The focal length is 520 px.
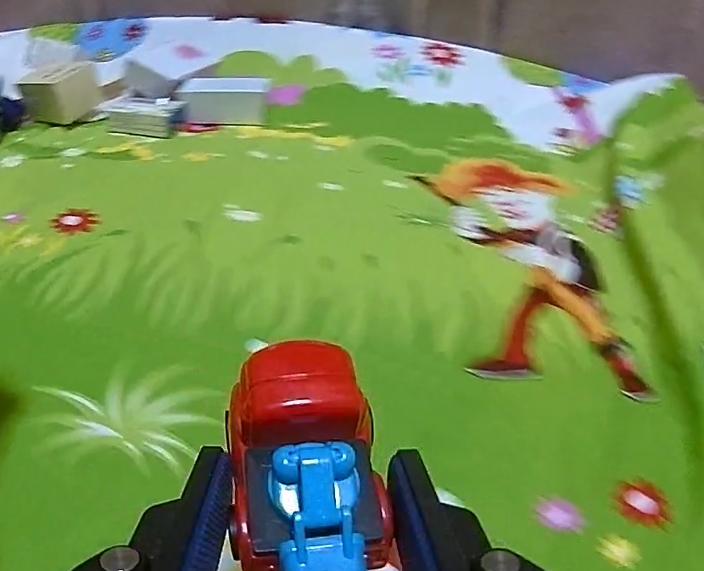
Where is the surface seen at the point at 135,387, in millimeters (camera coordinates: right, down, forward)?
(-110, 51, 245)

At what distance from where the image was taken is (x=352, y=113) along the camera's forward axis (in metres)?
0.52

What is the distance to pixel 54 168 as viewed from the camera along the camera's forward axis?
1.336 feet

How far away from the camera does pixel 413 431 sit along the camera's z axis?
0.24m

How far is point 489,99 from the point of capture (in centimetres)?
55.0

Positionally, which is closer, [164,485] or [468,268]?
[164,485]

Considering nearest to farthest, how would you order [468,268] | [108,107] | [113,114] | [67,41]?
1. [468,268]
2. [113,114]
3. [108,107]
4. [67,41]

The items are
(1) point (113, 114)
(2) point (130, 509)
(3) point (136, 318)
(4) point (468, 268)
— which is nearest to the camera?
(2) point (130, 509)

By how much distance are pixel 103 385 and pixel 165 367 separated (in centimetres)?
3.4

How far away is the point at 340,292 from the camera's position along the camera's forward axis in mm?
313

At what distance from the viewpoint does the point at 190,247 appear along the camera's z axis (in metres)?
0.33

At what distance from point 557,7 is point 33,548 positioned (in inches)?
26.41

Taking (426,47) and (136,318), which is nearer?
(136,318)

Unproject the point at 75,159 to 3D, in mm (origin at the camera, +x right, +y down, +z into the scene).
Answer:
(-249, -120, 419)

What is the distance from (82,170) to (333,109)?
0.26m

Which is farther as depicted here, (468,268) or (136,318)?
(468,268)

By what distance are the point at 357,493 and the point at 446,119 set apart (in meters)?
0.49

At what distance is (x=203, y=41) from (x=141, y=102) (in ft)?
0.49

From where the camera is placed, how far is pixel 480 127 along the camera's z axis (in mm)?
520

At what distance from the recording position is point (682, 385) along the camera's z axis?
0.27m

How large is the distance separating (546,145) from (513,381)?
318mm

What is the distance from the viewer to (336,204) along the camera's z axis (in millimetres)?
385

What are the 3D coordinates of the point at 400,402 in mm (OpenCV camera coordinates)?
(25, 58, 256)
